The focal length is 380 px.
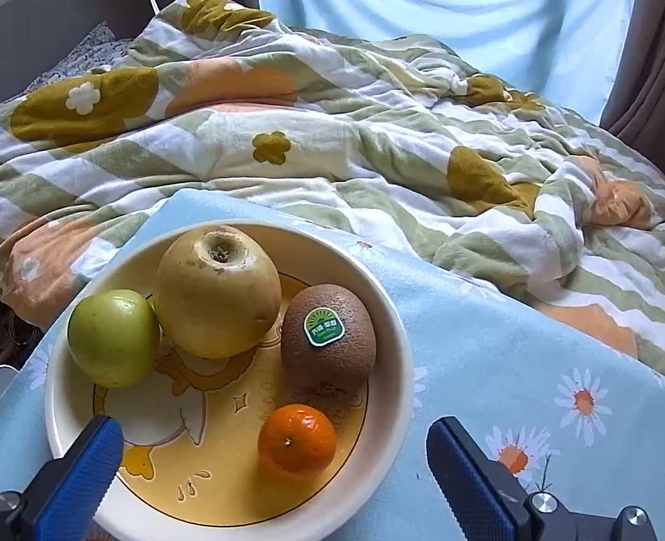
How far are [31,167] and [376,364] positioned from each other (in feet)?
2.504

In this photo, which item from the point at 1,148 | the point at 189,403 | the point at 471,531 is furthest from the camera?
the point at 1,148

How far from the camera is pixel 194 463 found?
0.171 meters

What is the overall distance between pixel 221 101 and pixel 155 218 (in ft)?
1.668

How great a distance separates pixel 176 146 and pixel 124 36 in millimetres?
920

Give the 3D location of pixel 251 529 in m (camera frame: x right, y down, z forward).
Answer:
(-0.034, 0.122, 0.147)

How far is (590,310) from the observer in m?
0.459

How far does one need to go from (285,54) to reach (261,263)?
66.0 centimetres

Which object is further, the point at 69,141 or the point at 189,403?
the point at 69,141

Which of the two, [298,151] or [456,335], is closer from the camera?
[456,335]

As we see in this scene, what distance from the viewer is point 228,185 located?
2.001 ft

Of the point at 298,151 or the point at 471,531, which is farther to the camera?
the point at 298,151

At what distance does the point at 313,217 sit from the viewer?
1.626ft

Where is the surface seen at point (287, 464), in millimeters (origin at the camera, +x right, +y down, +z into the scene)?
(-18, 87, 155)

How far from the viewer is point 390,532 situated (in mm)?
162

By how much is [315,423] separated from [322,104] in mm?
718

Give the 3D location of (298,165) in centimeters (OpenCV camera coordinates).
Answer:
(-5.3, -17.5, 61.9)

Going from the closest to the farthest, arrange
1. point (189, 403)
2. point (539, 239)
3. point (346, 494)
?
point (346, 494) → point (189, 403) → point (539, 239)

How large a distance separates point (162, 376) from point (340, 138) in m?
0.520

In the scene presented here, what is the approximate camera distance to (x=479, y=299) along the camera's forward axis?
25.8 cm

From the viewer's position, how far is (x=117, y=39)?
1023mm

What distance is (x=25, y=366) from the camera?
0.612 feet

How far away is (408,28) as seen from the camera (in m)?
1.152
